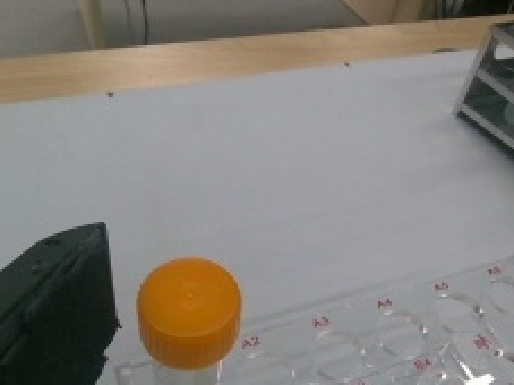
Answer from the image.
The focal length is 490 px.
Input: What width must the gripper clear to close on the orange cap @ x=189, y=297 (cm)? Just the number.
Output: 1.9
